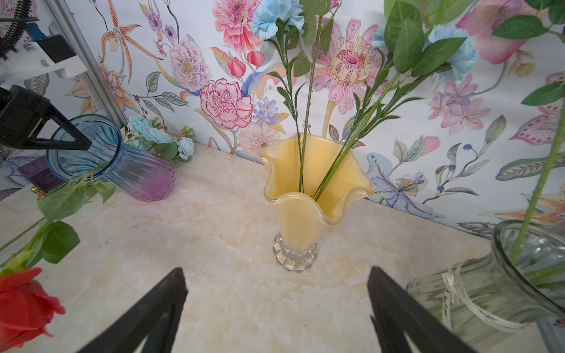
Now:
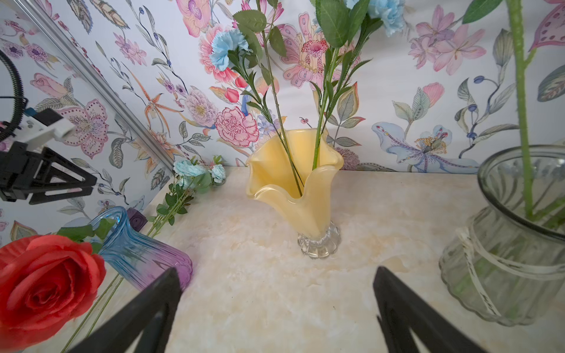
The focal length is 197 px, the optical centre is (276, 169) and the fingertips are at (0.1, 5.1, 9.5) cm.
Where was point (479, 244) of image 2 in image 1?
[465, 293]
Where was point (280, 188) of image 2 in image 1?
[314, 202]
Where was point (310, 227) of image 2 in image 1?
[307, 242]
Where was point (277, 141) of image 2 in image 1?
[295, 142]
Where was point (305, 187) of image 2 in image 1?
[339, 207]
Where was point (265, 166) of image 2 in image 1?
[280, 165]
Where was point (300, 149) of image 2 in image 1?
[317, 158]
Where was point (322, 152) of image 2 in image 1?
[351, 171]
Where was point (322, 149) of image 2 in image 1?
[352, 169]
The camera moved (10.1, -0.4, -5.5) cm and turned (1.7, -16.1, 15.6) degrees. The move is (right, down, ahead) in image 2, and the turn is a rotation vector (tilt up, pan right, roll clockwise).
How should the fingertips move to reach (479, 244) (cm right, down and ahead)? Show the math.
In image 1: (465, 293)
Lens distortion: small
Corrected for the turn = (465, 293) rotated by (-1.7, 16.1, -15.6) degrees = (673, 270)
Shift in x = 673 − 479 = 194 px
Pixels from centre = 673 − 276 = 397 px
Depth = (focal length × move right − pixels from centre × move ahead) / shift = (197 × 10.1 − 397 × (-5.5)) / 194 = (1989.7 − (-2183.5)) / 194 = 4173.2 / 194 = 21.5 cm
Right of the camera ≈ 22.3 cm
Down from the camera ≈ 7.7 cm
Offset = (right, down, depth) − fingertips = (22.3, 7.7, 21.5) − (0.1, 5.1, 9.5) = (22.2, 2.6, 12.0) cm
Between the fingers? no
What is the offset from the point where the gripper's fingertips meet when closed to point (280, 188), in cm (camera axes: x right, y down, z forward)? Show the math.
In image 1: (314, 202)
Lens distortion: small
Corrected for the turn = (314, 202) rotated by (-1.7, 16.1, -15.6) degrees = (386, 191)
Shift in x = 386 − 280 = 106 px
Pixels from centre = 386 − 276 = 110 px
Depth = (focal length × move right − pixels from centre × move ahead) / shift = (197 × 10.1 − 110 × (-5.5)) / 106 = (1989.7 − (-605)) / 106 = 2594.7 / 106 = 24.5 cm
Right of the camera ≈ 0.6 cm
Down from the camera ≈ 2.2 cm
Offset = (right, down, depth) − fingertips = (0.6, 2.2, 24.5) − (0.1, 5.1, 9.5) = (0.5, -2.9, 15.0) cm
Between the fingers? no
